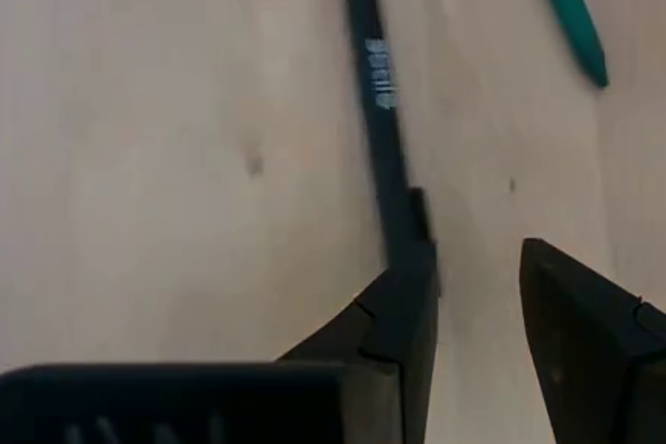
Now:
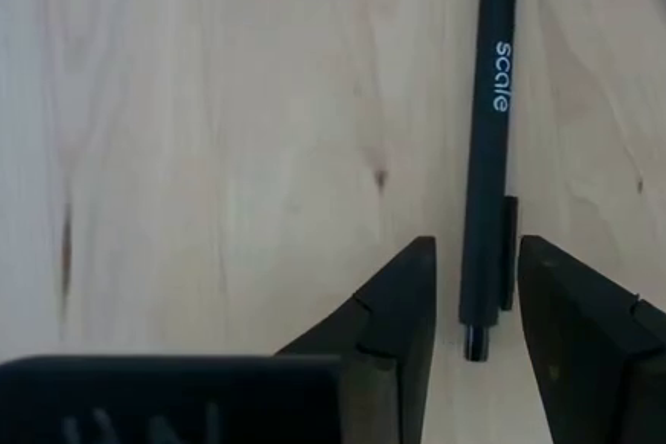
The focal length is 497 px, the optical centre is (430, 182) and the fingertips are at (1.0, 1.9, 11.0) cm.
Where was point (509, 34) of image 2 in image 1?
[379, 33]
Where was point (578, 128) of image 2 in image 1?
[457, 127]
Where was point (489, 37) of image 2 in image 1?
[362, 34]
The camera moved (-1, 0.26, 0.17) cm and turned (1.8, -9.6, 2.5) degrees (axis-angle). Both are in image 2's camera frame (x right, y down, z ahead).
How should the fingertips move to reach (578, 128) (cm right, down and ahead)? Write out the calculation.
In image 1: (457, 127)
Lens distortion: small
Without the rotation = (457, 127) rotated by (-1.8, 9.6, -2.5) degrees = (540, 139)
Shift in x = 540 − 578 = -38 px
Pixels from centre = 540 − 430 = 110 px
Depth = (focal length × move right − pixels from centre × move ahead) / shift = (497 × (-1) − 110 × 0.17) / (-38) = (-497 − 18.7) / (-38) = -515.7 / (-38) = 13.6 cm
Right of the camera = (x − centre x) × depth / focal length = (578 − 430) × 13.6 / 497 = 4.0 cm
Down from the camera = (y − centre y) × depth / focal length = (128 − 182) × 13.6 / 497 = -1.5 cm
Offset = (right, down, depth) − fingertips = (4.0, -1.5, 13.6) − (1.0, 1.9, 11.0) = (3.0, -3.4, 2.6) cm
If I closed now, would that point be between the fingertips? no
